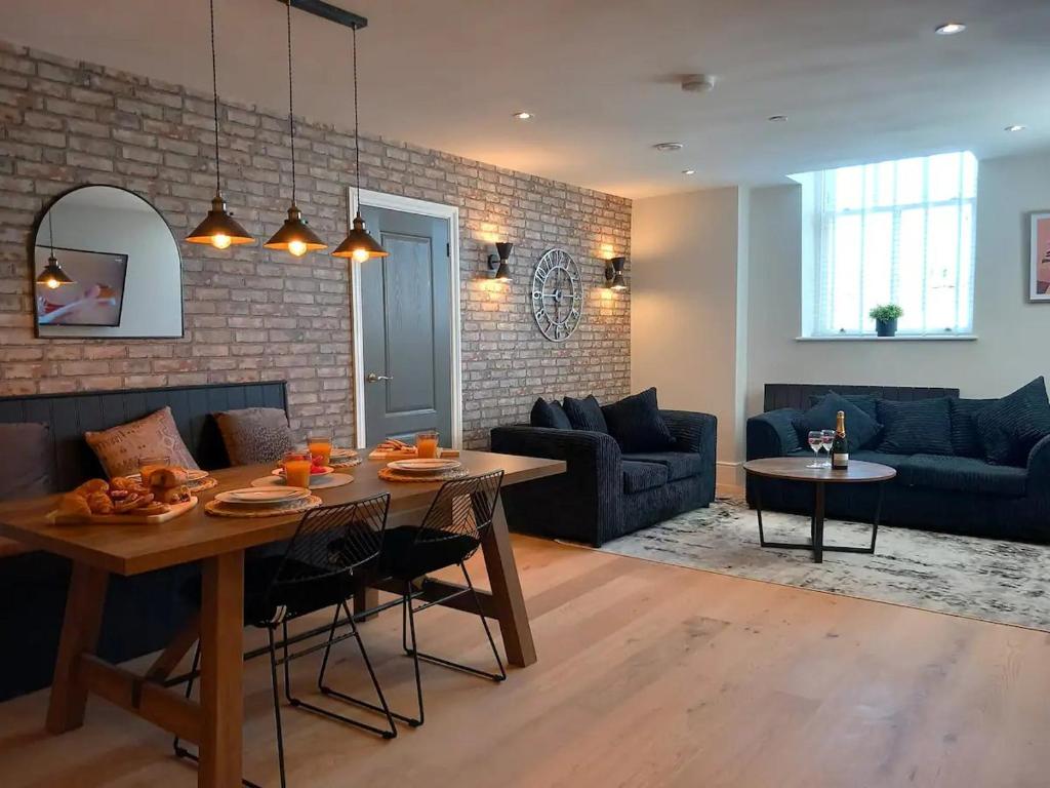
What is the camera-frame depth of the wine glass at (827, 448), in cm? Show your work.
Opposite edges: (828, 429), (828, 467)
Real size across the view ≈ 22.0 cm
Apparent size = 467 - 429 = 38 px
Focal length ≈ 820 px
Distance = focal length * real size / apparent size = 820 * 22.0 / 38 = 474.7 cm
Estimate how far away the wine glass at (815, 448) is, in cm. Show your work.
Opposite edges: (815, 430), (815, 467)
Real size across the view ≈ 21.1 cm
Apparent size = 467 - 430 = 37 px
Distance = focal length * real size / apparent size = 820 * 21.1 / 37 = 467.6 cm
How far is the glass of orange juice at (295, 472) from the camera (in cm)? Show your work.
Opposite edges: (296, 452), (296, 487)
Real size across the view ≈ 11.0 cm
Apparent size = 487 - 452 = 35 px
Distance = focal length * real size / apparent size = 820 * 11.0 / 35 = 257.7 cm
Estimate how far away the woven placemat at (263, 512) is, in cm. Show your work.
Opposite edges: (204, 508), (322, 503)
Real size across the view ≈ 32.7 cm
Apparent size = sqrt((322 - 204)^2 + (508 - 503)^2) = 118 px
Distance = focal length * real size / apparent size = 820 * 32.7 / 118 = 227.2 cm
